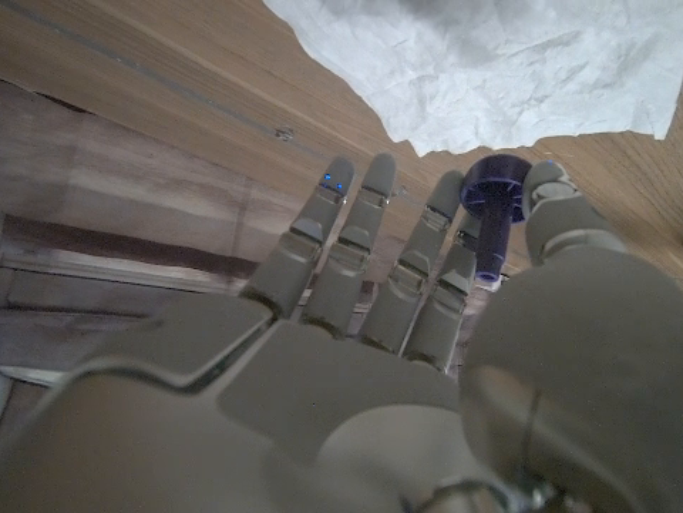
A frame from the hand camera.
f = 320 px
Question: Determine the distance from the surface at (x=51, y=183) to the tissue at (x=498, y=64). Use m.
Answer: 0.631 m.

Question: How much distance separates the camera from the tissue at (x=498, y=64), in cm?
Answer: 18.5 cm.

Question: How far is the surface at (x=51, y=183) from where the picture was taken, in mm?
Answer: 544 mm.

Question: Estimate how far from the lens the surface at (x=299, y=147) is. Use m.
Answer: 0.424 m.

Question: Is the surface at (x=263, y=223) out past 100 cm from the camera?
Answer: No.

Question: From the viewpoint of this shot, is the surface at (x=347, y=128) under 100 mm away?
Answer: No.

